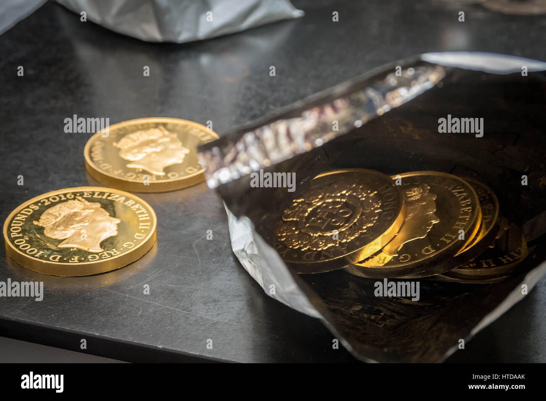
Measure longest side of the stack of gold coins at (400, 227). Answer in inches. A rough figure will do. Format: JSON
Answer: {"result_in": 6}
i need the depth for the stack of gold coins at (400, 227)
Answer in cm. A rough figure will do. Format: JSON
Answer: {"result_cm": 66}
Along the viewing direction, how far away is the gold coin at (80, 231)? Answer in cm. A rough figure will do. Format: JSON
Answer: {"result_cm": 66}
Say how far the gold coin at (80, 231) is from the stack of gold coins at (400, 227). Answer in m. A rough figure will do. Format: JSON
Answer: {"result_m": 0.22}
